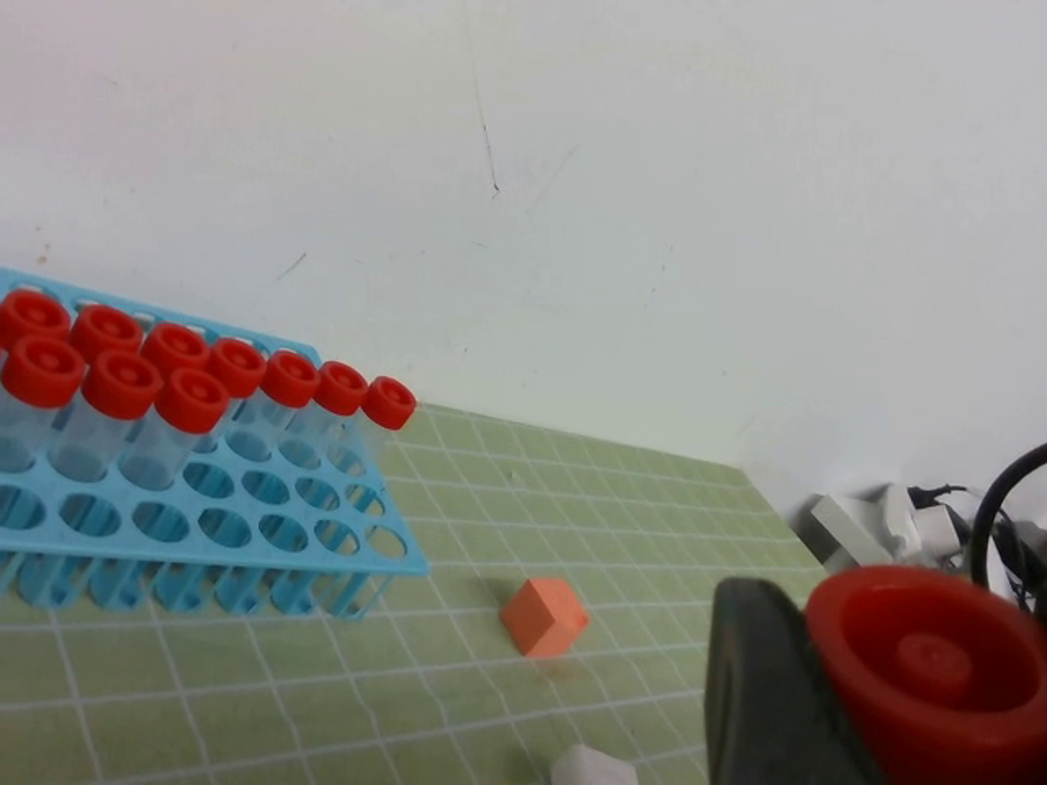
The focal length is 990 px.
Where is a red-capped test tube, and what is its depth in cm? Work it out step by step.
Position in the image: (121, 385)
Edge pixels: (69, 478), (137, 357)
Apparent span = sqrt((137 - 69)^2 + (478 - 357)^2) = 139 px
Actual span: about 6.9 cm
Distance = focal length * actual span / apparent span = 990 * 6.9 / 139 = 49.1 cm
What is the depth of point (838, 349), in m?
1.118
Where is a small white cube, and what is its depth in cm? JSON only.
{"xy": [583, 759], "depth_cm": 56.8}
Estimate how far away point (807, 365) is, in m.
1.110
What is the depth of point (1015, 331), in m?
1.275
